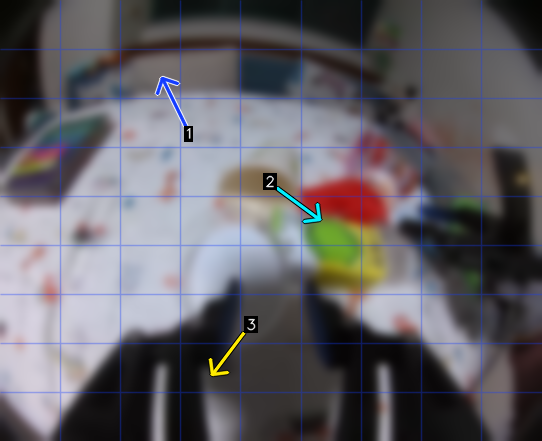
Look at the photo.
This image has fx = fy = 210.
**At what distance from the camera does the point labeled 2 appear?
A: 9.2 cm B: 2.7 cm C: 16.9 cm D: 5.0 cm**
C

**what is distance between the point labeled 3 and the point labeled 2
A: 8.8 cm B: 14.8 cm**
B

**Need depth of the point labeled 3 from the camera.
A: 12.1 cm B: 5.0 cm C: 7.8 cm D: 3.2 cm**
A

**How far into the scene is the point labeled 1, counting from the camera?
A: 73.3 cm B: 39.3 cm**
A

